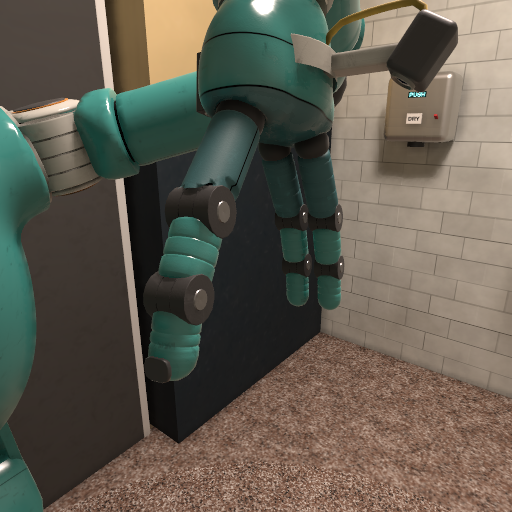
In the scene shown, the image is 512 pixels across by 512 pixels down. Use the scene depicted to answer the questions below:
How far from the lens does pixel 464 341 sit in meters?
1.83

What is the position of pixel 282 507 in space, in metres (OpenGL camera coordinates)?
(0.085, -0.808, -1.262)

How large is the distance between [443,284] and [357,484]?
962 mm

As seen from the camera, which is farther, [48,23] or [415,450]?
[415,450]

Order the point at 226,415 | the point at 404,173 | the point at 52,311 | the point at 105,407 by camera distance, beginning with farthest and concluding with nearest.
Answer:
the point at 404,173 > the point at 226,415 > the point at 105,407 > the point at 52,311

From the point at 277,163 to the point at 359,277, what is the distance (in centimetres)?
193.9

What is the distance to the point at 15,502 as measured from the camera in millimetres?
599

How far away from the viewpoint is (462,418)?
5.394 ft

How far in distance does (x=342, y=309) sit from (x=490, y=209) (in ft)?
2.94

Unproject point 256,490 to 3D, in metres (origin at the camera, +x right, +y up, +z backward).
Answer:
(0.002, -0.788, -1.321)

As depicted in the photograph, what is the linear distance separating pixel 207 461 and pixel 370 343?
3.620ft

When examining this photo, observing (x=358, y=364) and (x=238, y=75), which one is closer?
(x=238, y=75)

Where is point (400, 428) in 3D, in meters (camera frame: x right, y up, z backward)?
(0.585, -0.698, -1.590)

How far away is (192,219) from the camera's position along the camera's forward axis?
0.14 meters

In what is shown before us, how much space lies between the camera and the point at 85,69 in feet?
3.58

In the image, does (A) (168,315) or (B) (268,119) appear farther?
(B) (268,119)

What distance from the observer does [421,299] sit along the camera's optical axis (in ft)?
6.25

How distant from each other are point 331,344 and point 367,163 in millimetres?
996

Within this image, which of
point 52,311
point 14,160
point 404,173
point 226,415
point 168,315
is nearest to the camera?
point 168,315

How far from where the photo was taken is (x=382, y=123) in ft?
5.95

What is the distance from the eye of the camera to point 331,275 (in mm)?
255

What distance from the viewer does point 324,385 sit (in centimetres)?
185.4

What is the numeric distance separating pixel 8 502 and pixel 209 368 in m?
1.00
